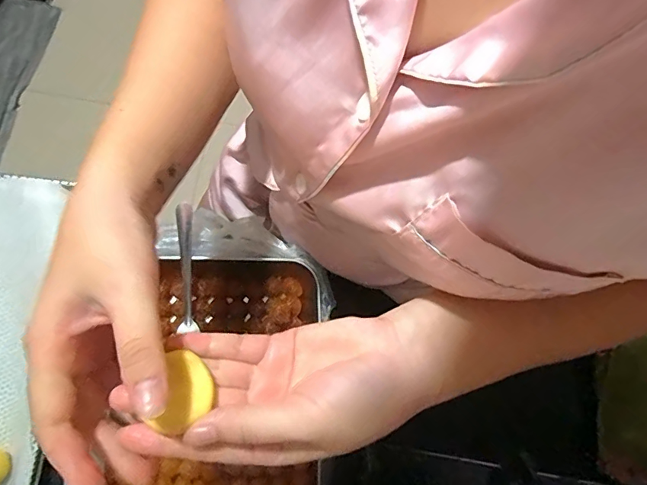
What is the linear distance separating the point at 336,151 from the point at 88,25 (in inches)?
66.34

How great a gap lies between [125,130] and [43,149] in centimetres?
141.7

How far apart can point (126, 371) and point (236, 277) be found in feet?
0.95

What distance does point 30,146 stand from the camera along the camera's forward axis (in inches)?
54.33

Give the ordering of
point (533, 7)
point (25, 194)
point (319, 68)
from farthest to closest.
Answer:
point (25, 194)
point (319, 68)
point (533, 7)

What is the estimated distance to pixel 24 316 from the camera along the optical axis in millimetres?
449

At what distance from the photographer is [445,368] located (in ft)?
0.80

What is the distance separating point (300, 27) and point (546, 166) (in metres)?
0.12

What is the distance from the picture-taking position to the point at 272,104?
8.90 inches

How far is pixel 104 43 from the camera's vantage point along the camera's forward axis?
155.9 centimetres

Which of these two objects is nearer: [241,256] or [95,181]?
[95,181]

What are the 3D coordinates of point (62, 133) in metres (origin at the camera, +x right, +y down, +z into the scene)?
(-0.856, -0.359, 1.451)

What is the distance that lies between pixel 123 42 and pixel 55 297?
1720 millimetres

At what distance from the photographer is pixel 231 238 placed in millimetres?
468

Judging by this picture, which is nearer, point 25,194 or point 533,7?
point 533,7

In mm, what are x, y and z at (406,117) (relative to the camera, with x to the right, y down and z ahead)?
(36, -55, 199)

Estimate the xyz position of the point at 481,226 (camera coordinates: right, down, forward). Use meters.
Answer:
(0.069, -0.007, 0.200)

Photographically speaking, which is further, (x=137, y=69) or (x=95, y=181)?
(x=137, y=69)

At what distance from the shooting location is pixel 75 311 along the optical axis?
21.0cm

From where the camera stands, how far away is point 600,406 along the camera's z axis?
0.49 m

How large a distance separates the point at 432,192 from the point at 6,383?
45.7cm

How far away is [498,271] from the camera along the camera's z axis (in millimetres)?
210

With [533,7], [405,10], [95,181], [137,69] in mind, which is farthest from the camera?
[137,69]
